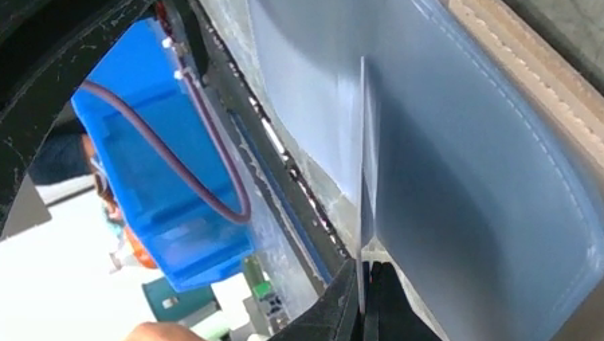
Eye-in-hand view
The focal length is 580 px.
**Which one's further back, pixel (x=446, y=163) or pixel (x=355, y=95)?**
Pixel (x=355, y=95)

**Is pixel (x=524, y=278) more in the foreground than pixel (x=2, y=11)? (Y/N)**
Y

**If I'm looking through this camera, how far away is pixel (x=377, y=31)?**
Roughly 0.119m

